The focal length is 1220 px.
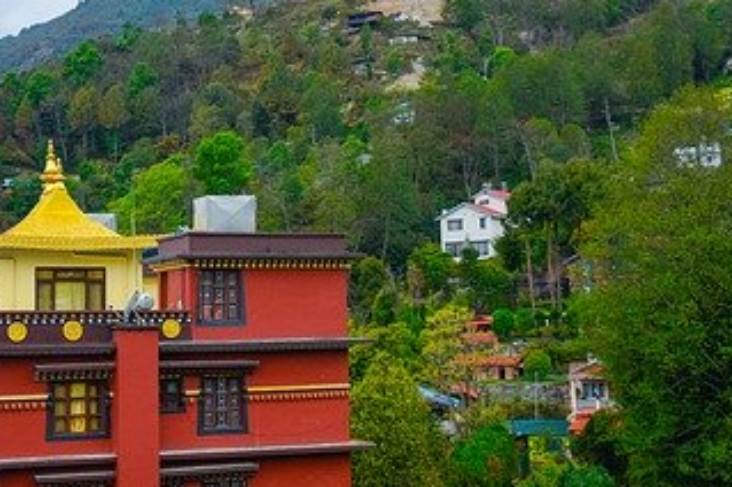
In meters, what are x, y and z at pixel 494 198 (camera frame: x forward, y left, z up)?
(67.90, -6.96, 2.48)

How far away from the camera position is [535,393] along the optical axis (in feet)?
141

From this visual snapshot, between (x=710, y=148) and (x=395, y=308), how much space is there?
1985 centimetres

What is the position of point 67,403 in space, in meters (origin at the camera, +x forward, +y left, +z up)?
(21.67, 5.34, -2.87)

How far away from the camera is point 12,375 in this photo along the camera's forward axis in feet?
69.2

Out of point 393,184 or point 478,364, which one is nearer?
point 478,364

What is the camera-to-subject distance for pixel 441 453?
105 ft

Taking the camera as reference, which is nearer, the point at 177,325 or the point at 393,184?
the point at 177,325

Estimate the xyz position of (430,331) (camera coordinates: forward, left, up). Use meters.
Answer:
(41.35, -2.09, -2.91)

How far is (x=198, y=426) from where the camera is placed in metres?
23.3

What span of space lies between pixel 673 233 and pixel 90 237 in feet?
45.1

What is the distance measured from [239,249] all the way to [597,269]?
51.8 ft

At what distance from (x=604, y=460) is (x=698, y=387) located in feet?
19.1

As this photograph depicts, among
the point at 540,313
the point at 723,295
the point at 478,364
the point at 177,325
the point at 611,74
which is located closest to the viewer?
the point at 177,325

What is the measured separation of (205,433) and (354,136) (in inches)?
2192

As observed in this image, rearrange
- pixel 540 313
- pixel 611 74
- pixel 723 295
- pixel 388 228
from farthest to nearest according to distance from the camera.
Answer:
1. pixel 611 74
2. pixel 388 228
3. pixel 540 313
4. pixel 723 295

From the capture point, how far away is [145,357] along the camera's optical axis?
21.8 meters

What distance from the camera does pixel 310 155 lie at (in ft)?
247

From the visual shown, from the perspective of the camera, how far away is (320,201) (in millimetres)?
64179

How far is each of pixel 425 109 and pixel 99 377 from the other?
55754 mm

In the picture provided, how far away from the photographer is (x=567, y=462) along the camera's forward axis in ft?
106

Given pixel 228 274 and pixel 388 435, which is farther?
pixel 388 435

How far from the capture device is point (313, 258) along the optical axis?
24.3 meters
